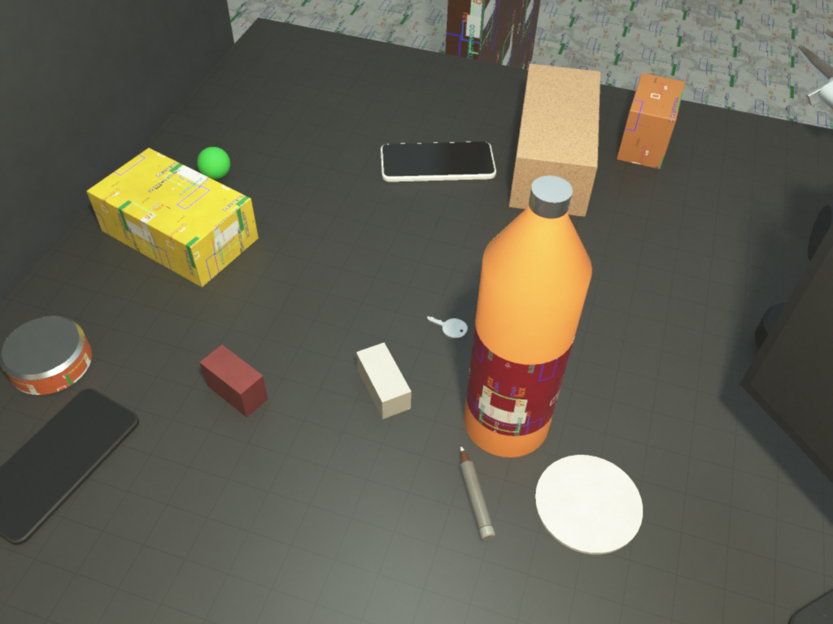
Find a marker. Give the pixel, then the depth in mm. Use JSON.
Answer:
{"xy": [476, 497], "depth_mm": 736}

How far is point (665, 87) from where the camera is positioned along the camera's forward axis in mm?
1064

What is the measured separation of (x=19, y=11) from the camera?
2.940 ft

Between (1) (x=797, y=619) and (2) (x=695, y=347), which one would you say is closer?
(1) (x=797, y=619)

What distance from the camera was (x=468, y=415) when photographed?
780 millimetres

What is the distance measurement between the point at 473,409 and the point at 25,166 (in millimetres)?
640

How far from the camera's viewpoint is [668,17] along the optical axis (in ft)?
9.264

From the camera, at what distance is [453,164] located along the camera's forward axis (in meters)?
1.063

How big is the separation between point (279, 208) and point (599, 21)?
7.110ft

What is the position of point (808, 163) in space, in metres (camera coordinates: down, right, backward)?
(-0.207, 0.547, -1.093)

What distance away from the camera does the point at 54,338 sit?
822mm

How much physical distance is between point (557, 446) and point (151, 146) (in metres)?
0.696

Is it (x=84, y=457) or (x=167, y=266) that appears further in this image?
(x=167, y=266)

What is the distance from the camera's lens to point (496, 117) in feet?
3.769

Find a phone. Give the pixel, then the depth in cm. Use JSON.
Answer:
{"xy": [59, 461], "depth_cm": 75.8}

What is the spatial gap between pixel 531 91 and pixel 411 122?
185 millimetres

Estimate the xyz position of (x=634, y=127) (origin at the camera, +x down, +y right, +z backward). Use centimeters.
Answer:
(-24.7, 29.0, -104.4)

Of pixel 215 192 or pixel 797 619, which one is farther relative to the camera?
pixel 215 192

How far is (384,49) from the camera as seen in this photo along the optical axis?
4.138ft
